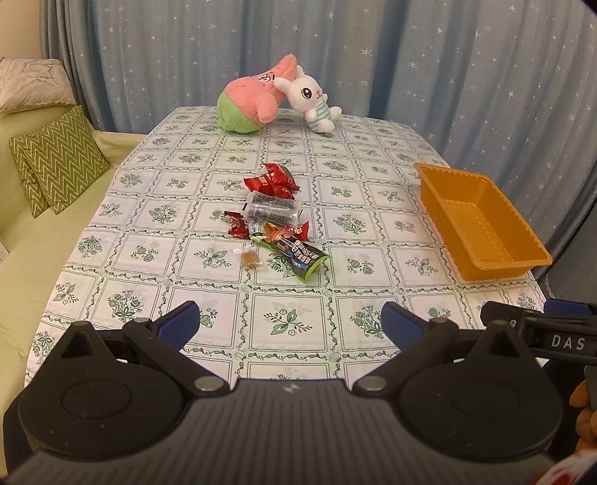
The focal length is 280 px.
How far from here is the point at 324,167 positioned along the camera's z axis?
572 mm

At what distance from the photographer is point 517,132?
74.2cm

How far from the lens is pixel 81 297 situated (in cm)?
29.3

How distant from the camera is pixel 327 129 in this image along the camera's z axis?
677 millimetres

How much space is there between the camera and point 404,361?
6.9 cm

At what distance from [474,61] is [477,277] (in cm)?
83.2

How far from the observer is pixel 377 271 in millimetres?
384

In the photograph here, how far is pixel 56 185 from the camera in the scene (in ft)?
2.801

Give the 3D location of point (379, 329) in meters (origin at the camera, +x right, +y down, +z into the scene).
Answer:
(0.108, 0.114, 0.316)

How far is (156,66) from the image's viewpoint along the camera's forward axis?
0.927m

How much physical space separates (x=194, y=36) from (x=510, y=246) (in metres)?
1.182

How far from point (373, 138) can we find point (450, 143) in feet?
1.462

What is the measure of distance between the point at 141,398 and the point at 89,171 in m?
1.343

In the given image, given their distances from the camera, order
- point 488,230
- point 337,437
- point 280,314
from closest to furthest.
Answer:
point 337,437 → point 280,314 → point 488,230

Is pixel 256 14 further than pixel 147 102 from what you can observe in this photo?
No

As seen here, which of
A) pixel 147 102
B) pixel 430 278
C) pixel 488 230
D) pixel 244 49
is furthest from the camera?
pixel 147 102

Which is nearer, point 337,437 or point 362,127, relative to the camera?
point 337,437

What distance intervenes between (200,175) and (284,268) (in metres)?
0.270

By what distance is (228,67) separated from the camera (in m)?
0.907

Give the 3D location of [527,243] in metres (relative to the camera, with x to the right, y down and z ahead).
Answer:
(0.451, 0.014, 0.390)

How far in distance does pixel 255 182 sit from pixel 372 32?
65.1 centimetres

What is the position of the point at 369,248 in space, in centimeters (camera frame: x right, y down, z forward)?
(12.1, 1.8, 41.6)
